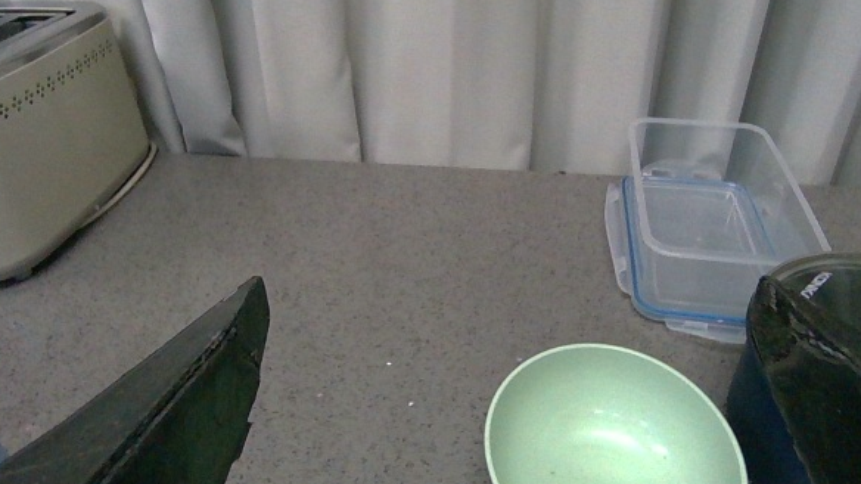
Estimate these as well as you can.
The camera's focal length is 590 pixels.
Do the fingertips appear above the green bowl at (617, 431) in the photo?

Yes.

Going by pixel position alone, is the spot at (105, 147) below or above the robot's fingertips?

The spot at (105, 147) appears above the robot's fingertips in the frame.

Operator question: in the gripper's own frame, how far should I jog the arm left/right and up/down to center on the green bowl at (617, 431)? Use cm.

Move 9.4 centimeters to the right and 25.3 centimeters down.

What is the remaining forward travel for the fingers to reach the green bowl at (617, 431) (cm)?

Something like 15.1 centimeters.

